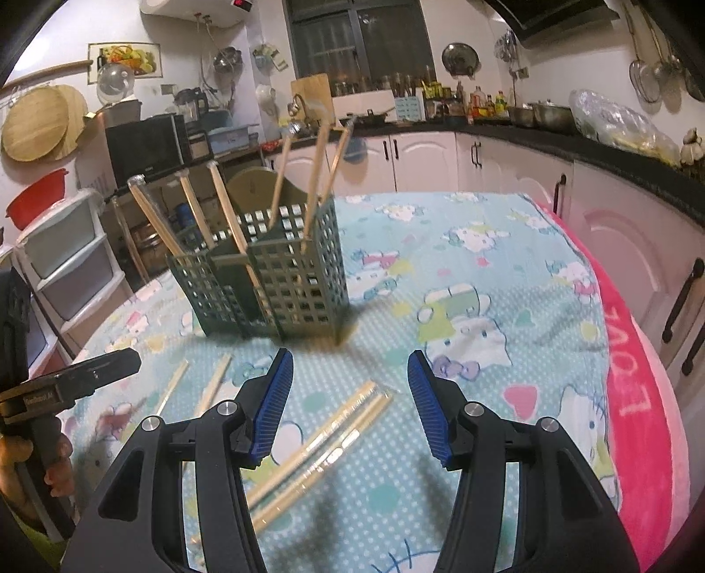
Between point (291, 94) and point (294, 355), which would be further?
point (291, 94)

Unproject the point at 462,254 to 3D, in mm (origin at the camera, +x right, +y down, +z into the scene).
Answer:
(156, -49, 351)

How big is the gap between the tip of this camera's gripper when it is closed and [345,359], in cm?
10.9

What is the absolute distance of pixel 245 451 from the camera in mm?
61

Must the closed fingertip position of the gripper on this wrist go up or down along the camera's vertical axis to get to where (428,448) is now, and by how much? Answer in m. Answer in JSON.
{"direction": "down", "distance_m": 0.069}

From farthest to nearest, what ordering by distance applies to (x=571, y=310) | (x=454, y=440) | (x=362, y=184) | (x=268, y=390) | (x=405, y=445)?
(x=362, y=184), (x=571, y=310), (x=405, y=445), (x=268, y=390), (x=454, y=440)

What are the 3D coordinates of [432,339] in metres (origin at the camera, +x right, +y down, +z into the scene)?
(0.074, 0.045, 0.236)

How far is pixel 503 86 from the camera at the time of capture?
1.342 metres

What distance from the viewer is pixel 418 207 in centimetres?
54.6

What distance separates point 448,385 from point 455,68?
2338 mm

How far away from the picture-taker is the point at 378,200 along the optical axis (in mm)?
625

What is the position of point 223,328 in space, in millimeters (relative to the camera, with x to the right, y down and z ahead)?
(-147, 45, 289)

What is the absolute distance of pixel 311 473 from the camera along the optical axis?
0.149 m

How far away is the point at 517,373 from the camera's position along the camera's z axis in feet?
0.602

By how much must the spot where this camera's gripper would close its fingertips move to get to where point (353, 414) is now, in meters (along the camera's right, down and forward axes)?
(0.001, 0.056, 0.057)

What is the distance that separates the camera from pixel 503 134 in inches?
26.86

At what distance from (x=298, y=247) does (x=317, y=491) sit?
179 mm

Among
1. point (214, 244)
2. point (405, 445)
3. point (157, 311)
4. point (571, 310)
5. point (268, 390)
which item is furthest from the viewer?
point (157, 311)

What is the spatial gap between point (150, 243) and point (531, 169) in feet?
4.266

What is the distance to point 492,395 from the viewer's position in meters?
0.174

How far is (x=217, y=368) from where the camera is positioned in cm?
24.4

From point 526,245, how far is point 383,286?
0.242 meters

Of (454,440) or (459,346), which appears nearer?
(454,440)

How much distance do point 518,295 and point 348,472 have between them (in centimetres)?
24.2

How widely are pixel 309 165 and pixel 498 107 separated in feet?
4.535

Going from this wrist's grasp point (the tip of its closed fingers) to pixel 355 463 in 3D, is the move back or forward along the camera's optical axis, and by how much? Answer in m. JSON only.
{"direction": "forward", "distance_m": 0.024}

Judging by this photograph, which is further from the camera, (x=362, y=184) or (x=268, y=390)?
(x=362, y=184)
